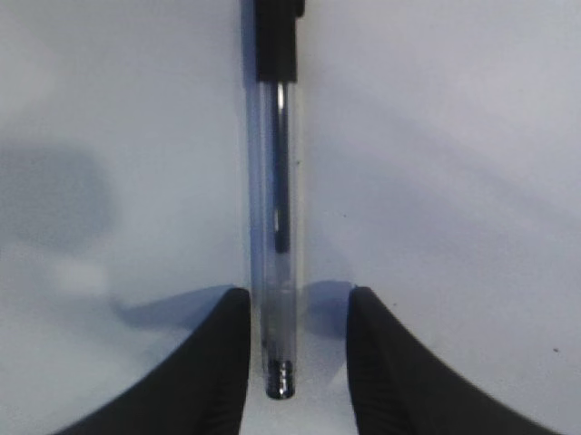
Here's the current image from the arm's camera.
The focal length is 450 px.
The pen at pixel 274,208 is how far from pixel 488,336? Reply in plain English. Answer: I get 6.9 cm.
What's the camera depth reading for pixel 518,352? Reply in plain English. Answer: It's 12.4 cm away.
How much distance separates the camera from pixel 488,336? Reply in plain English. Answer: About 12.2 cm.
